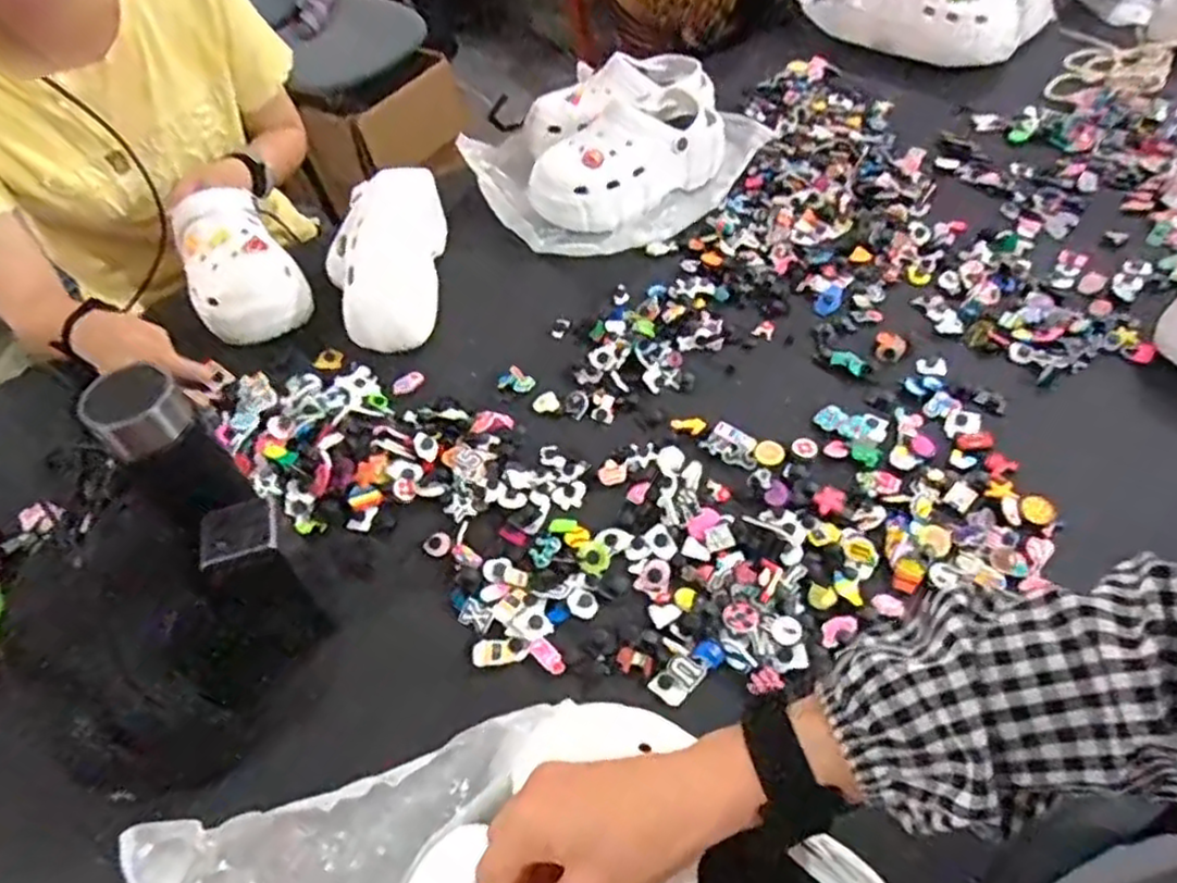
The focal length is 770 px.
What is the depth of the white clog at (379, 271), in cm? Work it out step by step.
Endpoints: (399, 167), (375, 352)
Physical size ≈ 20.5 cm
Apparent size = √((399 - 375)² + (352 - 167)²) = 187 px
Depth = focal length · physical size / apparent size = 770 · 20.5 / 187 = 84.4 cm
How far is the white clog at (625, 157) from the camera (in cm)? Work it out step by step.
Endpoints: (532, 206), (718, 112)
Physical size ≈ 24.8 cm
Apparent size = √((718 - 532)² + (206 - 112)²) = 208 px
Depth = focal length · physical size / apparent size = 770 · 24.8 / 208 = 91.8 cm
